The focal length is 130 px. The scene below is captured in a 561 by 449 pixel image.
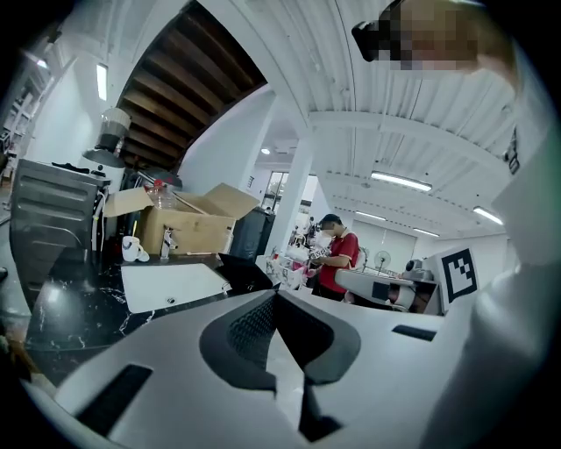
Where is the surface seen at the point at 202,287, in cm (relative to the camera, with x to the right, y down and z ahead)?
(-32.5, 26.6, 48.7)

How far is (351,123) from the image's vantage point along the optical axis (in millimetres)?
1341

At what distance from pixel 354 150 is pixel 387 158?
2.070 feet

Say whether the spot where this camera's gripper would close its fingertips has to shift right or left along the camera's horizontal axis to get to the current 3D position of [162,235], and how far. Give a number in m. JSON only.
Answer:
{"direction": "left", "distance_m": 0.598}

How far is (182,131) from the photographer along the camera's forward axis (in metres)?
1.41

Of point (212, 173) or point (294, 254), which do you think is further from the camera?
point (294, 254)

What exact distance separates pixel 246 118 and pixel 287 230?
61.80 inches

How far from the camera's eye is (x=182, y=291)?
40.3cm

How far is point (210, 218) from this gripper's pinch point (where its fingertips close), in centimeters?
78.7

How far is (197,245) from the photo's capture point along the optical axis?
0.75m

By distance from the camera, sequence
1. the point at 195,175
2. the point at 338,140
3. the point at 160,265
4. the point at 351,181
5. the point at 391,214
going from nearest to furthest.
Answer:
the point at 160,265, the point at 195,175, the point at 338,140, the point at 351,181, the point at 391,214

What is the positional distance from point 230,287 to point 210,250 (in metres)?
0.40

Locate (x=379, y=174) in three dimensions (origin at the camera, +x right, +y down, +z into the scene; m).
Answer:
(1.829, -0.907, 1.997)

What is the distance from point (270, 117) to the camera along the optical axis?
4.115 feet

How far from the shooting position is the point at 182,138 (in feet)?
5.11

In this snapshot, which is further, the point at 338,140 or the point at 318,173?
the point at 318,173

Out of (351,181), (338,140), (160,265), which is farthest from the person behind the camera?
(351,181)

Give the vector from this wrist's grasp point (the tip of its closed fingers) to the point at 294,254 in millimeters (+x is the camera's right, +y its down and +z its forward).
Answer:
(271, 468, 2130)

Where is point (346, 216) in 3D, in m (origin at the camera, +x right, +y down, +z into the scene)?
(2.841, -0.353, 5.184)

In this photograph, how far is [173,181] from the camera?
129.2cm

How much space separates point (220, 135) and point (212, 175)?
65.6 centimetres

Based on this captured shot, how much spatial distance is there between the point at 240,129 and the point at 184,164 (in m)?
1.32

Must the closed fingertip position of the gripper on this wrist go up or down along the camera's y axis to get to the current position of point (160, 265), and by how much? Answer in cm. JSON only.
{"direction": "down", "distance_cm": 14.0}

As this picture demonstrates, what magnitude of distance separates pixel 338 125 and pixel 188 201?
2.04 m

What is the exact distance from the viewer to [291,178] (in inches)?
75.77

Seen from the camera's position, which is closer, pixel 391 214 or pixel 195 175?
pixel 195 175

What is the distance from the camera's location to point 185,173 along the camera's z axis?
1.83 meters
